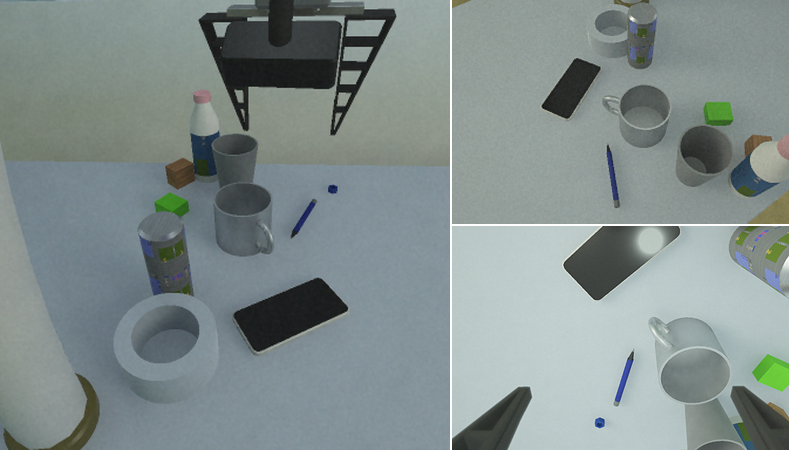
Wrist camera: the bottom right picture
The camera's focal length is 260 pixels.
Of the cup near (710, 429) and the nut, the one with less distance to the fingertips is the cup.
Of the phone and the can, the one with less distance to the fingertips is the can.
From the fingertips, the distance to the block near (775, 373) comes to 34.8 centimeters.
